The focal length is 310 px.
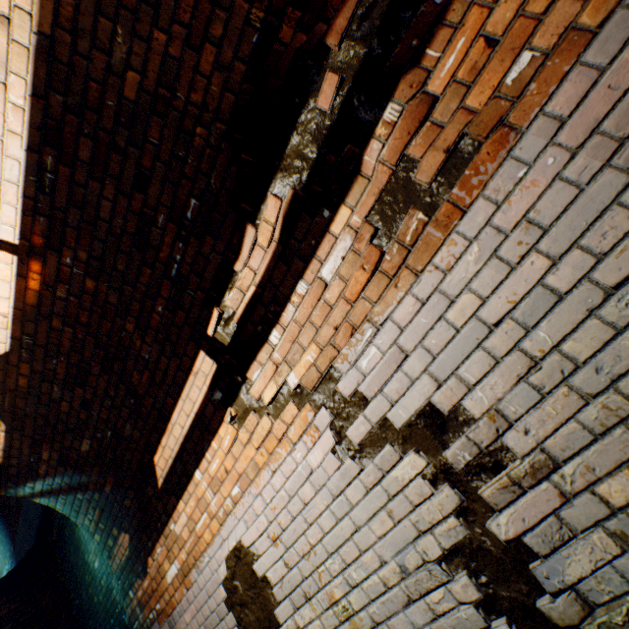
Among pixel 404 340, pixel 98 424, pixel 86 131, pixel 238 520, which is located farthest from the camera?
pixel 98 424

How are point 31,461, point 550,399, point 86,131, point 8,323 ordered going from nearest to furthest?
1. point 550,399
2. point 86,131
3. point 8,323
4. point 31,461

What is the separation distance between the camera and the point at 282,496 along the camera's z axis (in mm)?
2018

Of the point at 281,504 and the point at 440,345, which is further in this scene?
the point at 281,504

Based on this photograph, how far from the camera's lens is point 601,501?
106 centimetres

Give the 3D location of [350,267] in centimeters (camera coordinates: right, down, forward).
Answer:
(18, -24, 160)

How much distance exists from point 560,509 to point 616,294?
30.8 inches

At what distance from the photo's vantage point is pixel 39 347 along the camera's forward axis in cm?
267

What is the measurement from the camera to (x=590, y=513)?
108cm

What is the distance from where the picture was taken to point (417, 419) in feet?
4.73

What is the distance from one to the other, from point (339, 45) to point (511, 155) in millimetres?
945

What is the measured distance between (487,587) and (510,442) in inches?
25.2

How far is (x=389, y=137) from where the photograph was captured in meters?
1.39

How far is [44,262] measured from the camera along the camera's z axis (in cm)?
231

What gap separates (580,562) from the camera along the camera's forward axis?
1.09 m

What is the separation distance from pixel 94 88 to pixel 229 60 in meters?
0.83

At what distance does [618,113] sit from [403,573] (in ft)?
6.67

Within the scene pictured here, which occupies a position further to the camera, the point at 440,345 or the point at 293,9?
the point at 293,9

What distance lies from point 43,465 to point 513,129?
488cm

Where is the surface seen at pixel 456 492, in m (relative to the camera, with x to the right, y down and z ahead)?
(0.60, 0.76, 1.33)

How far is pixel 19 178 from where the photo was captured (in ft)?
6.63

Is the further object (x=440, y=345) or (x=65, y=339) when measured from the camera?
(x=65, y=339)

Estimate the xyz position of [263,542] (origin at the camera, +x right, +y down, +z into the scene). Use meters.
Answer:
(-0.34, 1.55, 2.14)
